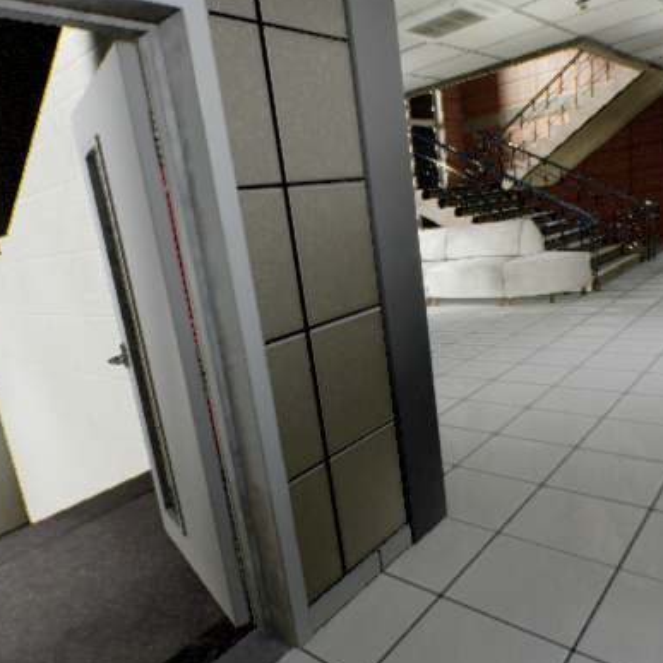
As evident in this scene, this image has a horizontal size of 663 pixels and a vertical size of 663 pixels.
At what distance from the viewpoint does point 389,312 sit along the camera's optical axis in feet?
7.44

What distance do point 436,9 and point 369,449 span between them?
15.3ft

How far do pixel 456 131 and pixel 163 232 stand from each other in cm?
1413

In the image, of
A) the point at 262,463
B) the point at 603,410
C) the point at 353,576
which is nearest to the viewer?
the point at 262,463

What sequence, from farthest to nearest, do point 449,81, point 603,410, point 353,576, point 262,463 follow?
point 449,81
point 603,410
point 353,576
point 262,463

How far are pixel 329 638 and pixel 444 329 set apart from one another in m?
5.01

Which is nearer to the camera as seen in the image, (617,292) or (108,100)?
(108,100)

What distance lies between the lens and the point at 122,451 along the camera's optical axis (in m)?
4.56

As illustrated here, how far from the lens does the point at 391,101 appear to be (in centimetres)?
223

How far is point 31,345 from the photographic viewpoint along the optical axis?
17.7ft

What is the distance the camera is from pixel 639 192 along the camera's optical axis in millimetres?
12327

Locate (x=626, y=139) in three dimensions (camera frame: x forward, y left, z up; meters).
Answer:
(12.27, -6.53, 4.23)

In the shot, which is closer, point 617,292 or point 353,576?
point 353,576

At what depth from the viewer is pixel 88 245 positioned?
4.06 metres

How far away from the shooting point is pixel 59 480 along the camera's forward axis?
19.3ft

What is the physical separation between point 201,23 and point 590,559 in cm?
238

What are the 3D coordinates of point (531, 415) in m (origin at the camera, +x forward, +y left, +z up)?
(3.72, -1.36, -0.58)

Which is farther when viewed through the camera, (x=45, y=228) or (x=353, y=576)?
(x=45, y=228)

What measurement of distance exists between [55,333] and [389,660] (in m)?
4.22

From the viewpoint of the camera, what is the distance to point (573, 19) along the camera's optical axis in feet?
20.7

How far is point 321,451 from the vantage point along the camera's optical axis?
2.03m

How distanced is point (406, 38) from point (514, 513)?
17.7 ft

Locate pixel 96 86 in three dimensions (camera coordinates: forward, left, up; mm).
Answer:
(1975, 837, 870)
